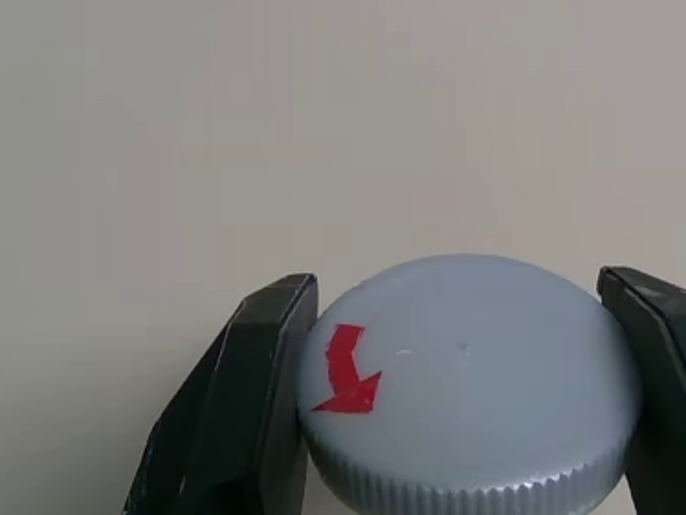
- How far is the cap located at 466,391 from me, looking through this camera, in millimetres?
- ~96 millimetres.
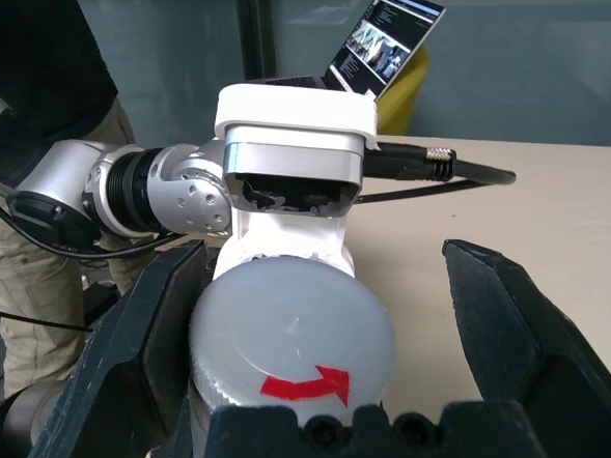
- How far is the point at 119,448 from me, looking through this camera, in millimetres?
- ~73 millimetres.
